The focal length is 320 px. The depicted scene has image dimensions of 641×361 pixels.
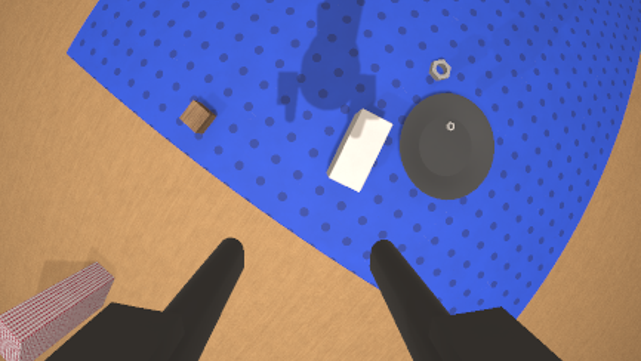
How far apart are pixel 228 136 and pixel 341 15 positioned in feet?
0.917

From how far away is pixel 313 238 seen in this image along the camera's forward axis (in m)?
0.519

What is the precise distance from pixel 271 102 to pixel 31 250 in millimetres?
2127

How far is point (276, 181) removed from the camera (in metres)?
0.508

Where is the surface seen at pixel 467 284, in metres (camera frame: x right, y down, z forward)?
(0.279, 0.201, 0.536)

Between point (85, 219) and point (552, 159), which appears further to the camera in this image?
point (85, 219)

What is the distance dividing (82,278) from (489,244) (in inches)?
68.23

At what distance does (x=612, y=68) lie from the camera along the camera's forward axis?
1.637 feet

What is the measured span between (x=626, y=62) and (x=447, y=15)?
56.4cm

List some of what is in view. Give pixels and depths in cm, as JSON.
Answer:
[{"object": "nut", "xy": [444, 70], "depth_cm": 48.8}, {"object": "plate", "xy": [444, 150], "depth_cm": 50.5}, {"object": "box", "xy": [358, 150], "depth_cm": 42.1}, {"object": "block", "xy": [197, 117], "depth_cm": 45.8}]

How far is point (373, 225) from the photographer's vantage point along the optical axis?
1.704ft

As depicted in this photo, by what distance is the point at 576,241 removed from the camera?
4.886ft

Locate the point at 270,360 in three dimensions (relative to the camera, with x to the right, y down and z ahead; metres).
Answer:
(-0.268, 0.978, 1.507)

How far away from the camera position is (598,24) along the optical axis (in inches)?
19.18

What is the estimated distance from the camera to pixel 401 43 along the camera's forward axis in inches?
19.27

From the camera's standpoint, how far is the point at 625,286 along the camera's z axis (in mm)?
1554
